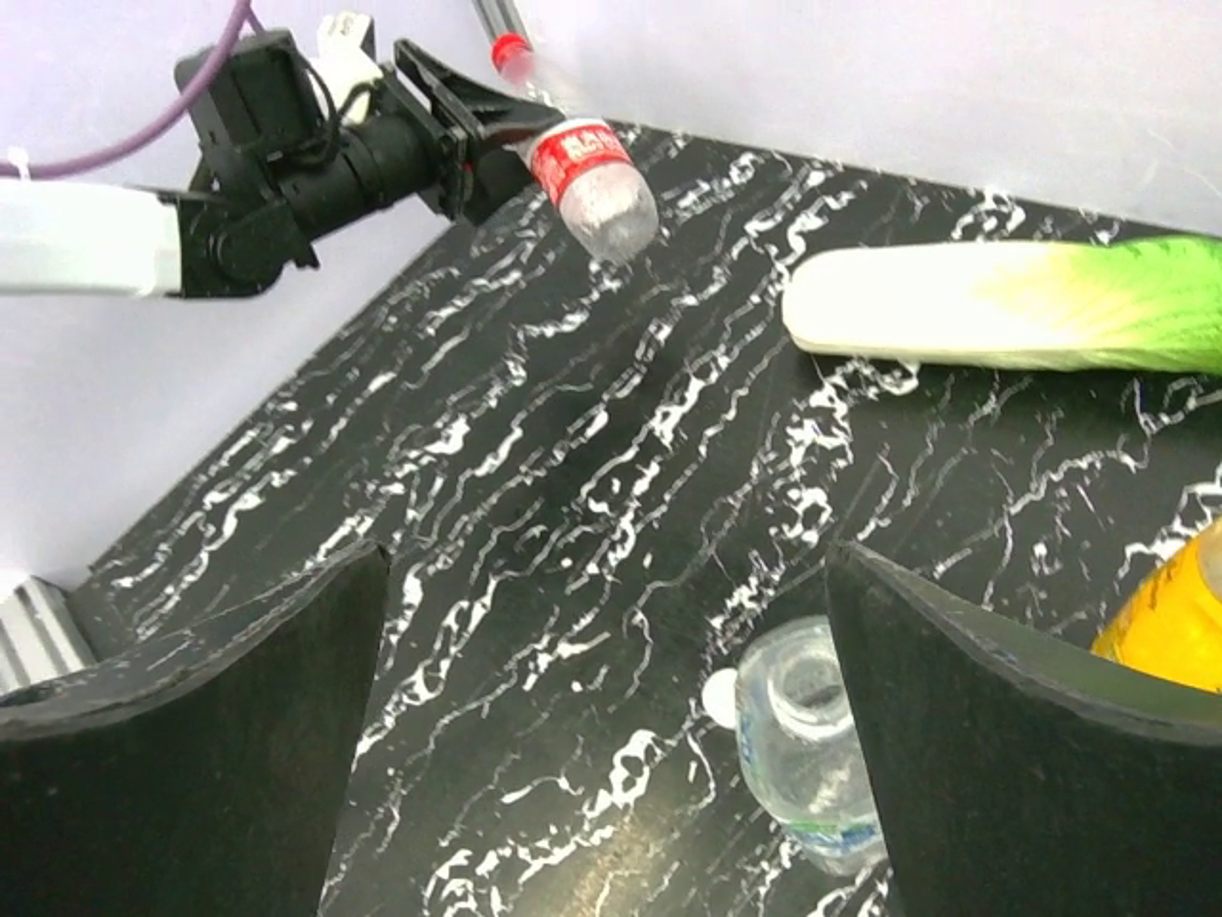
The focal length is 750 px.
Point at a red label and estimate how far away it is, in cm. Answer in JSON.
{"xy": [587, 144], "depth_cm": 52.7}
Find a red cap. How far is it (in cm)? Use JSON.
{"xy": [510, 42], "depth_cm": 60.6}
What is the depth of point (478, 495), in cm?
58.7
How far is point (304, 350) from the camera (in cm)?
77.2
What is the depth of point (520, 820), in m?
0.44
